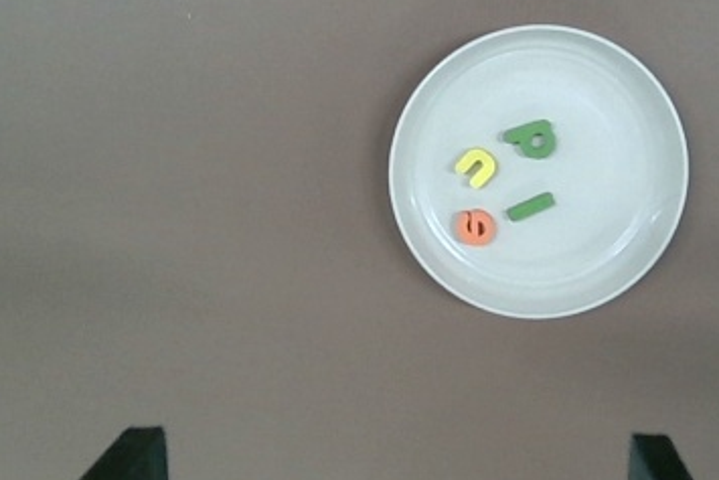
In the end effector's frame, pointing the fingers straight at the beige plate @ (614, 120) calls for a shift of 12.1 centimetres to the right and 4.7 centimetres up.
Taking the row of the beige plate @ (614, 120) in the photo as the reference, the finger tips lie below it.
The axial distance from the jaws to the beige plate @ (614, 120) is 37.3 centimetres.
